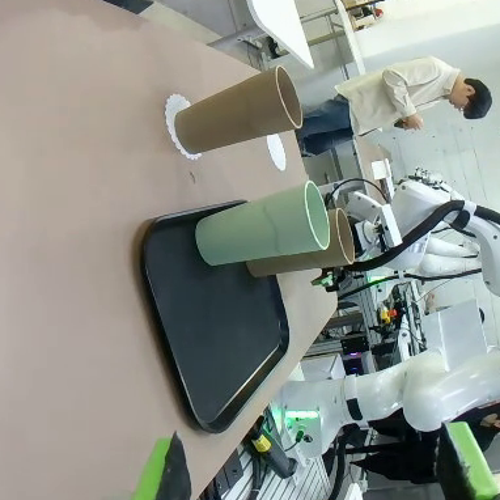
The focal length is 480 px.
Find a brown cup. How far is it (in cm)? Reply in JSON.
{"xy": [259, 106], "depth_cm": 55.9}
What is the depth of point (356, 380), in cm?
106.2
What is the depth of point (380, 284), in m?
2.563
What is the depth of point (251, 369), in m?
0.678
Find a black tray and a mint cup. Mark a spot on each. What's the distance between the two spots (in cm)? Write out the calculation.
Black tray: at (217, 316), depth ≈ 61.9 cm
Mint cup: at (279, 224), depth ≈ 55.3 cm
Difference across the image ≈ 14.1 cm
Depth difference = 61.9 − 55.3 = 6.6 cm
Distance = √(difference across the image² + depth difference²) = √(14.1² + 6.6²) = 15.6 cm
